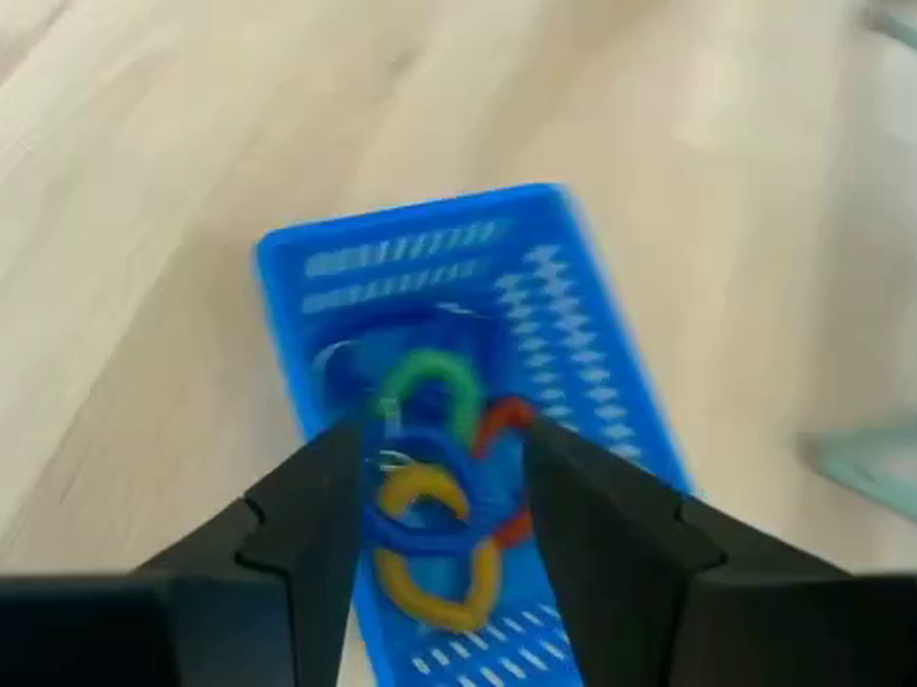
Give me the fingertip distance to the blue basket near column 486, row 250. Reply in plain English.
Approximately 136 millimetres.
